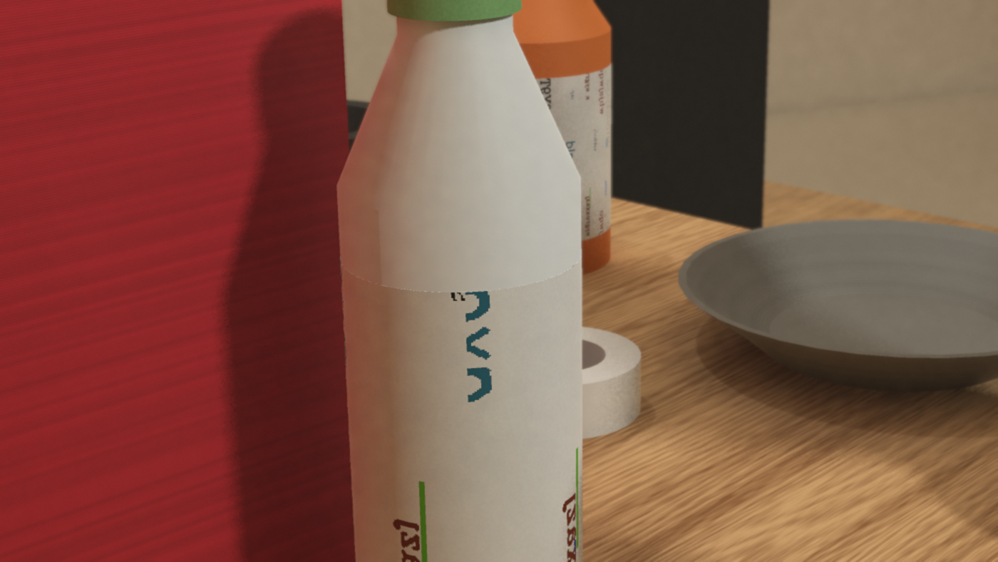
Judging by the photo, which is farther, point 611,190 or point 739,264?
point 611,190

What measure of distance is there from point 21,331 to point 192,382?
0.048m

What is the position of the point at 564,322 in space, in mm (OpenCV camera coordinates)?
(15, 9, 384)

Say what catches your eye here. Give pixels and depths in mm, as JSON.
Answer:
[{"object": "plate", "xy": [859, 299], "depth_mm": 655}]

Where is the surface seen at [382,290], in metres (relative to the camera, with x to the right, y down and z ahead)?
(-0.026, 0.002, 0.374)

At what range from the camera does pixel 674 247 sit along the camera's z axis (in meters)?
0.737

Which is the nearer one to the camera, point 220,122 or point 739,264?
point 220,122

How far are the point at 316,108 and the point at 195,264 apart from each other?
48mm

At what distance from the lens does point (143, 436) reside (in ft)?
1.312

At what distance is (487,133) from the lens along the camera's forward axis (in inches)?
14.39

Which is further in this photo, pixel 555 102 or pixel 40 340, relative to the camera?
pixel 555 102

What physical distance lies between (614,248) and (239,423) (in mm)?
342

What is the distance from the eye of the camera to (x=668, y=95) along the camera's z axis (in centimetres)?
179.4

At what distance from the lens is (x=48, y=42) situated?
0.360m

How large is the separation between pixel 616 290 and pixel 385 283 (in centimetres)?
31.9

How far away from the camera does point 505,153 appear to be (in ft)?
1.203

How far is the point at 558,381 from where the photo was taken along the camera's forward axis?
0.386 m

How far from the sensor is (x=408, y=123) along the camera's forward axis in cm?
36.7
